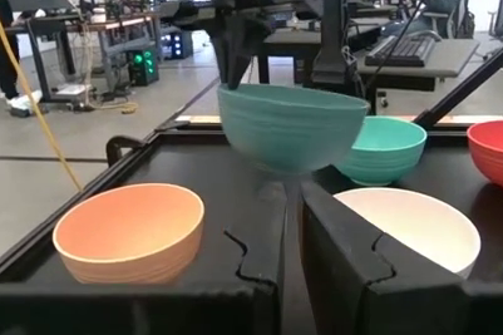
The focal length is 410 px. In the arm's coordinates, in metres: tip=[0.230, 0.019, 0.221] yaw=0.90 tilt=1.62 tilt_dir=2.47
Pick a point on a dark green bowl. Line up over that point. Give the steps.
Dark green bowl: pixel (296, 127)
Where the gripper would land: below the image
Error right in the image ≈ 0.022 m
Error up in the image ≈ 0.225 m
Image right, in the arm's axes = (cos(yaw), sin(yaw)) = (cos(0.90), sin(0.90)) = (0.622, 0.783)
Image up, in the arm's axes = (-sin(yaw), cos(yaw)) = (-0.783, 0.622)
Move = error right × image right + error up × image up = 0.022 × (0.622, 0.783) + 0.225 × (-0.783, 0.622) = (-0.162, 0.157) m
New position = tip + move = (0.230, 0.019) + (-0.162, 0.157) = (0.068, 0.176) m
Length of the move = √((-0.162)² + 0.157²) = 0.226 m
Lined up to begin with (within 0.02 m)? 0.226 ≥ 0.02, so no
